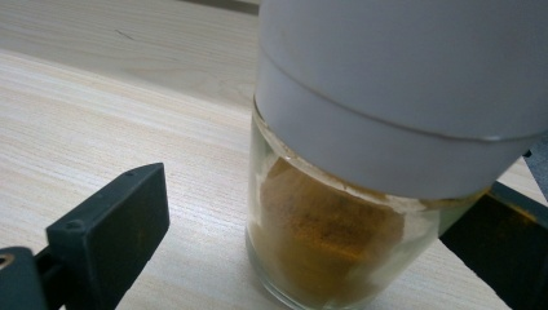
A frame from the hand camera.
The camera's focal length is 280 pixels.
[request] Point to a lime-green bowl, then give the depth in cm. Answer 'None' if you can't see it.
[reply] None
[request] Give a pixel on a spice jar, and its distance along the optical axis in cm. Answer 'None' if you can't see it.
[reply] (336, 252), 8.2cm
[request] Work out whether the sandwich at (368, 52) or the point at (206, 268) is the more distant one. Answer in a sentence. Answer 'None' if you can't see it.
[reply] None
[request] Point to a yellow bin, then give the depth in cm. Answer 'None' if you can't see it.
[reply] None
[request] Need to know the nearer one: the point at (334, 233) or the point at (29, 69). Answer in a sentence.
[reply] The point at (334, 233) is the nearer one.
